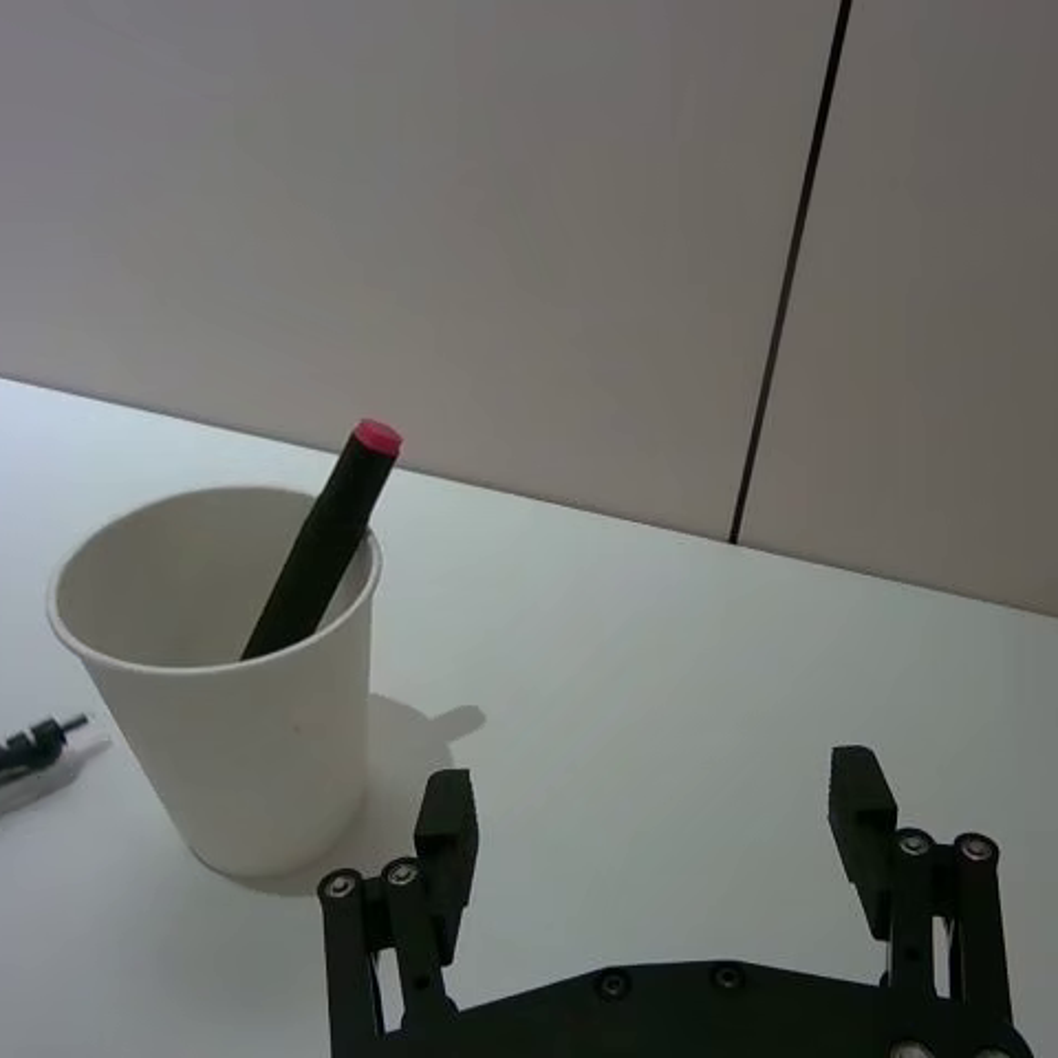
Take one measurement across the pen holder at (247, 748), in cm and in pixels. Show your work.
Real size ≈ 12.9 cm
Edges: (162, 501), (354, 810)
Size in pixels = √((354 − 162)² + (810 − 501)²) = 364 px
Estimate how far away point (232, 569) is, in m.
0.303
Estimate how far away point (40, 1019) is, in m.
0.267
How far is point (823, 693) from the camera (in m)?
0.415
